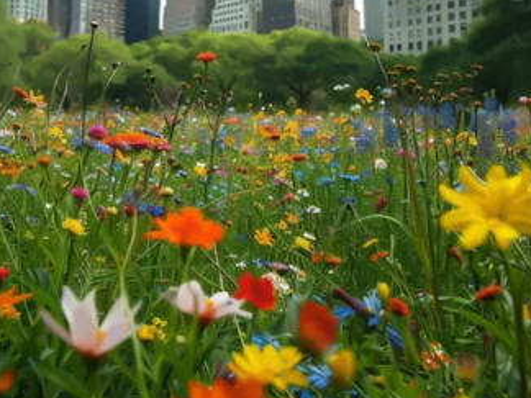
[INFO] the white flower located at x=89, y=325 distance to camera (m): 0.370
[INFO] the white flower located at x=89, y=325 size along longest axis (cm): 5.5
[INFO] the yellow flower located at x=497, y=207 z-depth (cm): 38.5
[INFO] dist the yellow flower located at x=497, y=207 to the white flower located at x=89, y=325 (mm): 255
